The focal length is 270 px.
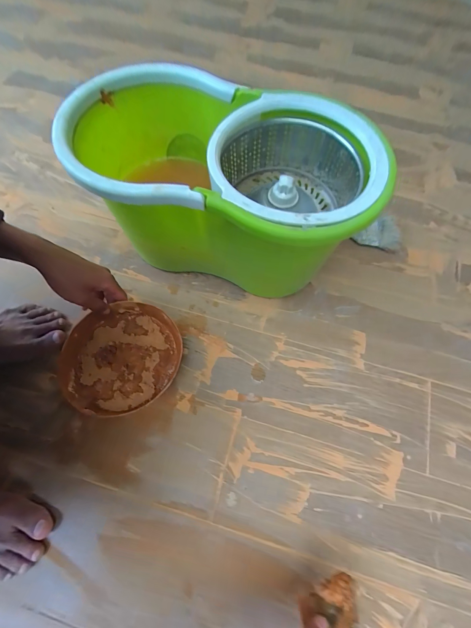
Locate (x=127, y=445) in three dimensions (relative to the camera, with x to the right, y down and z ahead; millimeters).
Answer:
(-169, 205, 423)

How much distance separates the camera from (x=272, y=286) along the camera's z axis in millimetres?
484

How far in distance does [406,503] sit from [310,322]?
1.009 ft

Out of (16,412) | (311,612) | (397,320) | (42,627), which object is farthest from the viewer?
(397,320)

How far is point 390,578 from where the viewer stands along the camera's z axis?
372mm

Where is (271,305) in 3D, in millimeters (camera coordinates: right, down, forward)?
(69, -16, 519)

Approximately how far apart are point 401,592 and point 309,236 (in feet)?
1.602

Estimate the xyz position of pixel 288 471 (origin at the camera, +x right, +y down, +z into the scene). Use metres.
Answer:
(0.082, 0.242, 0.416)

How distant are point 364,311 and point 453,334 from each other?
16.9cm

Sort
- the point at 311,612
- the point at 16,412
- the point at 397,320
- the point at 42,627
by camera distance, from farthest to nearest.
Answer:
1. the point at 397,320
2. the point at 16,412
3. the point at 42,627
4. the point at 311,612

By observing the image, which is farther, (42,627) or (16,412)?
(16,412)

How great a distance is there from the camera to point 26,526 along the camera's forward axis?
0.366m

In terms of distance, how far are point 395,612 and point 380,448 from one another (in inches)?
7.75

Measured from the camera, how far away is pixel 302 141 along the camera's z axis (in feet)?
1.377

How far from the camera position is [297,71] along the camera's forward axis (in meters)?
0.824

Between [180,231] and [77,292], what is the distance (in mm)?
173

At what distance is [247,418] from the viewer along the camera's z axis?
442mm

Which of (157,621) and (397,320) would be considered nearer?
(157,621)

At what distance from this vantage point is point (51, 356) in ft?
1.516

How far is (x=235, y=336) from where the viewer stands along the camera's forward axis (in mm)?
492

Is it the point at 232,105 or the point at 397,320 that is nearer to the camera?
the point at 232,105

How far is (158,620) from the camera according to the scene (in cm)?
34.9

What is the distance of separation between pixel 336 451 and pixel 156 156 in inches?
23.40
